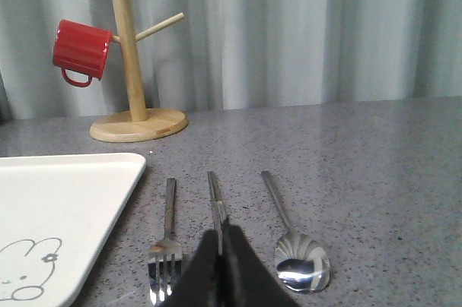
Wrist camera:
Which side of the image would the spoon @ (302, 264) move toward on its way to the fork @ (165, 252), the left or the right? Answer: left
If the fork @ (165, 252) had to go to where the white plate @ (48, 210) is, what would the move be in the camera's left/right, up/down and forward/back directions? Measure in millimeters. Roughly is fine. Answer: left: 122, up: 14 and forward: 95
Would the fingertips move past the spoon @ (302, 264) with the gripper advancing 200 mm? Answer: yep
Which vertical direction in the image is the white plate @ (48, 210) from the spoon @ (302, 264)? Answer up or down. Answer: up
